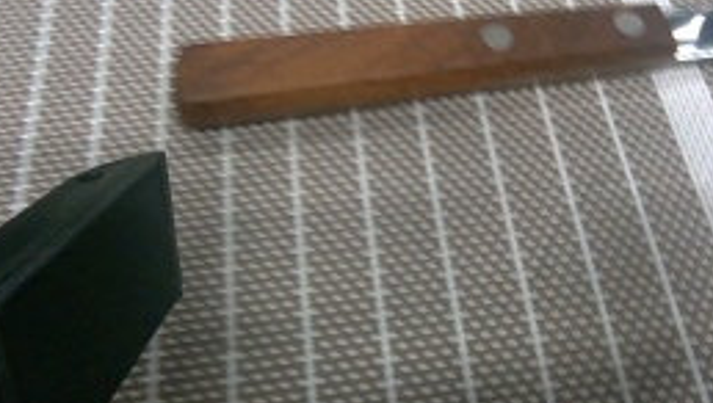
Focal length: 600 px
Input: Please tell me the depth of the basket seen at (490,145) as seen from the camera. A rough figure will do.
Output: no basket visible
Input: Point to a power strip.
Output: no power strip in view
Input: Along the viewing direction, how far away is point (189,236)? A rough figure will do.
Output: ~11 cm
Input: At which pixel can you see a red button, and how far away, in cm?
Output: red button not visible
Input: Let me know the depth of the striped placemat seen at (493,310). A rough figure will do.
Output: ~10 cm
